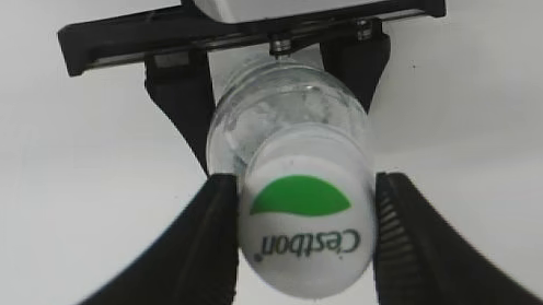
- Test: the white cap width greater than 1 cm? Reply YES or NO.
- YES
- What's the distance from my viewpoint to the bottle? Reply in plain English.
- Roughly 16.5 cm.
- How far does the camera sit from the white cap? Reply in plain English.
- The camera is 10.3 cm from the white cap.
